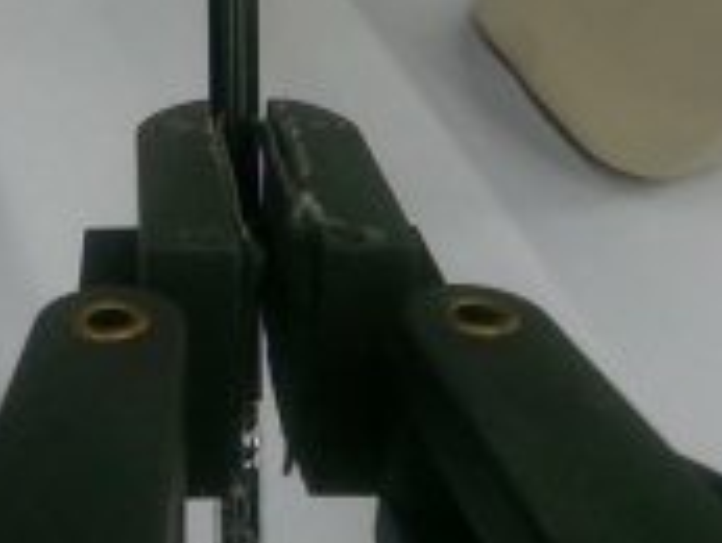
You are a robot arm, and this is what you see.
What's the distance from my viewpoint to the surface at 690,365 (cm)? 23.1 centimeters from the camera.
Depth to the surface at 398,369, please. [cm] About 8.0 centimeters.
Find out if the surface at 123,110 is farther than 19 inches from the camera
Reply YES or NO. NO
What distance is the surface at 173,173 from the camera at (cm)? About 9.3 centimeters from the camera.
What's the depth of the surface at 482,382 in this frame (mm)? 72 millimeters.
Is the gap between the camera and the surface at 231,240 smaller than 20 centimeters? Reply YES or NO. YES
